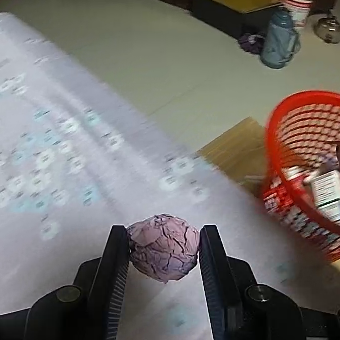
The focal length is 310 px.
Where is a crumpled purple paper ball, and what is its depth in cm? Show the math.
Location: (164, 247)
Edges: (130, 251), (198, 245)
Size in pixels = sqrt((198 - 130)^2 + (251 - 245)^2) = 68 px
Physical size ≈ 2.5 cm
Distance from the camera = focal length * physical size / size in pixels = 310 * 2.5 / 68 = 11.4 cm
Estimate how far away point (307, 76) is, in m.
1.736
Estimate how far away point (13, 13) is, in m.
2.385
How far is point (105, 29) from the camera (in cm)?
206.4
